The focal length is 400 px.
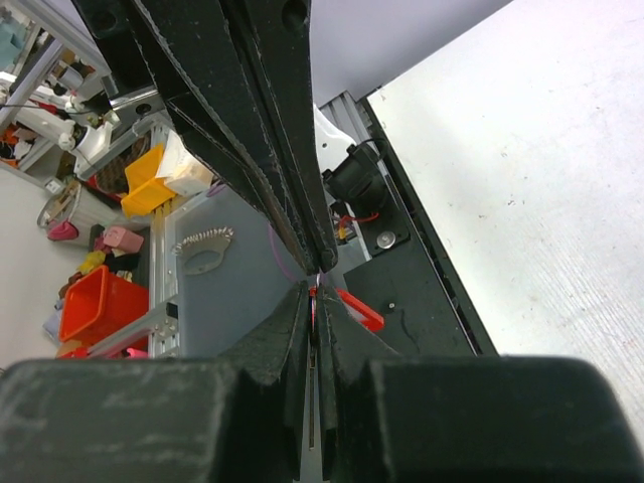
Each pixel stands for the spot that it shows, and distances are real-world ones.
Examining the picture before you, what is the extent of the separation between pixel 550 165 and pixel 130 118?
552 mm

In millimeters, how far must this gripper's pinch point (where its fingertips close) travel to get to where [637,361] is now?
432

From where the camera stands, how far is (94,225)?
263.7cm

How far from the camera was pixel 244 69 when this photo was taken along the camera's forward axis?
0.363 feet

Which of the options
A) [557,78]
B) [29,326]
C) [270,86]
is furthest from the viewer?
[29,326]

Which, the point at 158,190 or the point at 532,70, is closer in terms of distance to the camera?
the point at 532,70

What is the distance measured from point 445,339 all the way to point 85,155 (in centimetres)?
130.7

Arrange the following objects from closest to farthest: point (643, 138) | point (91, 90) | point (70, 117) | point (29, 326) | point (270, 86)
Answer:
1. point (270, 86)
2. point (643, 138)
3. point (91, 90)
4. point (70, 117)
5. point (29, 326)

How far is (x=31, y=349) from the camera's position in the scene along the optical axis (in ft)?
6.777

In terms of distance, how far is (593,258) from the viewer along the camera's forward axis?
1.527 feet

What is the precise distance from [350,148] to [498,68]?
12.66 inches

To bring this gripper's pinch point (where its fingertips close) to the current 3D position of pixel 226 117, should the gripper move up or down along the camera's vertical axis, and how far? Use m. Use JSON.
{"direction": "up", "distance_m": 0.054}

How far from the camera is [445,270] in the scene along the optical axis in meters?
0.561

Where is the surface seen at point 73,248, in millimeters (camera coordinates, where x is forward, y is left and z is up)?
(2662, 1667, -53)

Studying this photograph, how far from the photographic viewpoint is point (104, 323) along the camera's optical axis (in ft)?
5.835

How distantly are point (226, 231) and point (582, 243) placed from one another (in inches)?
24.71

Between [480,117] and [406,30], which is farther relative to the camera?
[406,30]

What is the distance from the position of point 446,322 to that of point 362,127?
414 millimetres

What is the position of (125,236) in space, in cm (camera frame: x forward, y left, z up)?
(254.4, 125.6, 2.1)

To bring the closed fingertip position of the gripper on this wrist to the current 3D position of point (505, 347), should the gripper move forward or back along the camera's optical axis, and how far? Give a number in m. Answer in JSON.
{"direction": "forward", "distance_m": 0.326}

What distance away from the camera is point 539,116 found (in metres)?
0.580

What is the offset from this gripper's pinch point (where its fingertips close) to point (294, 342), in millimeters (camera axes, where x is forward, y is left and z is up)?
(-61, 3, -4)

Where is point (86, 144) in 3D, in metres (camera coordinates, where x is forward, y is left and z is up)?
(1.304, 0.777, 0.319)

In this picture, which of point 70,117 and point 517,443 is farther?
point 70,117

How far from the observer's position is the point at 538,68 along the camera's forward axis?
61.4 cm

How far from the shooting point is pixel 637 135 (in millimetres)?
497

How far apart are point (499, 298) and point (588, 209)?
15.6cm
